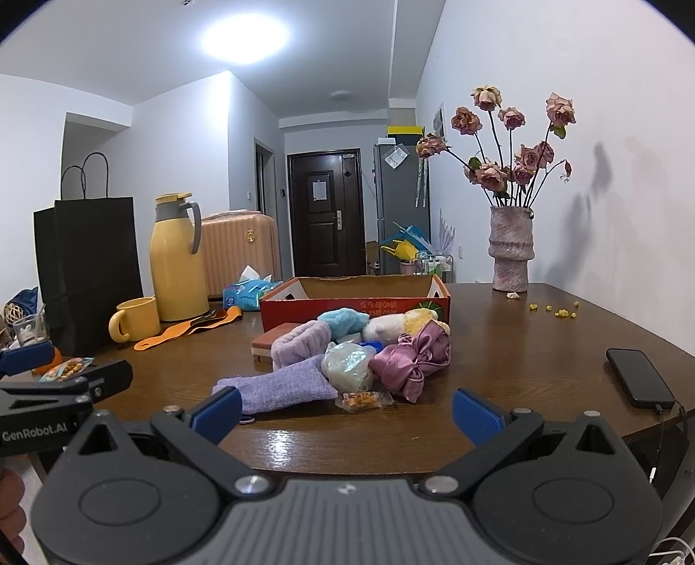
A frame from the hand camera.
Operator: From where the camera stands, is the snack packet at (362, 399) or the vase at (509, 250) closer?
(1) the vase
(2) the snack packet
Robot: (2) the snack packet
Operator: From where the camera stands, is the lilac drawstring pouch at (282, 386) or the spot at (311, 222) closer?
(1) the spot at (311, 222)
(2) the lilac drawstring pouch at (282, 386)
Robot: (2) the lilac drawstring pouch at (282, 386)
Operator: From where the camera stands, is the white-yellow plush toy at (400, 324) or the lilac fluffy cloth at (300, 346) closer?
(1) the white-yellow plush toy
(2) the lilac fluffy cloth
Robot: (2) the lilac fluffy cloth
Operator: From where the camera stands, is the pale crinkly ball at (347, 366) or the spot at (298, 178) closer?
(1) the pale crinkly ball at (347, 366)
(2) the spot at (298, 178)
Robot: (1) the pale crinkly ball at (347, 366)
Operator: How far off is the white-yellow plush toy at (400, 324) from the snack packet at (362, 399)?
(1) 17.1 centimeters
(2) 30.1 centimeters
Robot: (1) 17.1 centimeters
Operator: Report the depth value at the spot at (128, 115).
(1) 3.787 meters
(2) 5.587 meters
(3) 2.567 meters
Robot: (3) 2.567 meters
